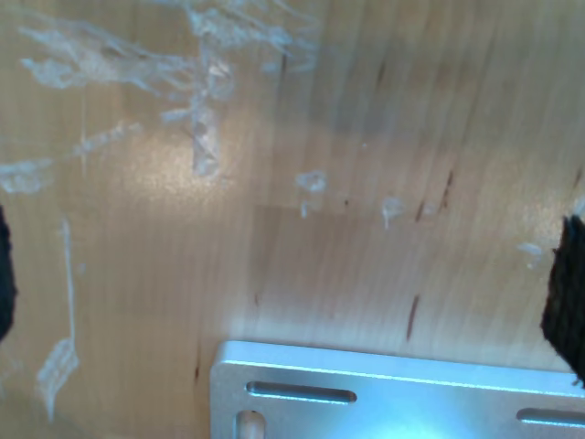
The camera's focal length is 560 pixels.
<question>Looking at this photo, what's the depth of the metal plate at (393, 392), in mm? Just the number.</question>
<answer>149</answer>
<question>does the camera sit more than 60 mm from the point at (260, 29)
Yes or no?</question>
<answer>yes</answer>
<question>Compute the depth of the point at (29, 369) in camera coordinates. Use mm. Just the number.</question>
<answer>169</answer>
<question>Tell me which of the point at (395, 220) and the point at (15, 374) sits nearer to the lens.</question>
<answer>point at (395, 220)</answer>
